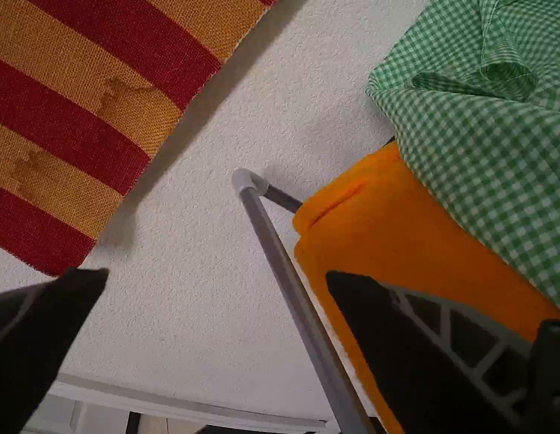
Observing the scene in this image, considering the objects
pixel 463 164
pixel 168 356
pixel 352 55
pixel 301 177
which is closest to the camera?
pixel 463 164

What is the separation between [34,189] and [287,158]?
0.756ft

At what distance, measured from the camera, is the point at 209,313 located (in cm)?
46.3

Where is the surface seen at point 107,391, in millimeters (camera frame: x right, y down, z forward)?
(-233, 249, 477)

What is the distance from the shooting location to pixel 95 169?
0.917 feet

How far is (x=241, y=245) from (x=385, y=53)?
0.787 feet

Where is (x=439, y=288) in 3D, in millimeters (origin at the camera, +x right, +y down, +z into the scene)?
(71, 32, 170)

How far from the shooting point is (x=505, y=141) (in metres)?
0.15

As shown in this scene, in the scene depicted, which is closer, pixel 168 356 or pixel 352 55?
pixel 352 55

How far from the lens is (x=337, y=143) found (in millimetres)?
361

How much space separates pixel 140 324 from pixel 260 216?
0.28 metres

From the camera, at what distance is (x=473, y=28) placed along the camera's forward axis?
0.28m

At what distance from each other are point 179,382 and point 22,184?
400mm

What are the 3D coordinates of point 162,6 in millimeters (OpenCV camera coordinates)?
(-79, -147, 230)

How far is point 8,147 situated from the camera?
246 mm

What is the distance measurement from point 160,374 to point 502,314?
49.2 centimetres

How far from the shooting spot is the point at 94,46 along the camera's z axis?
0.757 ft

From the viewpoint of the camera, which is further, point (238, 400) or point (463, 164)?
point (238, 400)

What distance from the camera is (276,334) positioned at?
535 millimetres

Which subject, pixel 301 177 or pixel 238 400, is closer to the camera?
pixel 301 177

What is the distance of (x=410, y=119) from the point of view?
210 millimetres

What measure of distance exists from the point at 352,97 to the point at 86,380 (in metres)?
0.49

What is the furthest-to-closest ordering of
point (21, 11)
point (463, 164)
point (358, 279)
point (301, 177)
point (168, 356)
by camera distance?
1. point (168, 356)
2. point (301, 177)
3. point (21, 11)
4. point (463, 164)
5. point (358, 279)
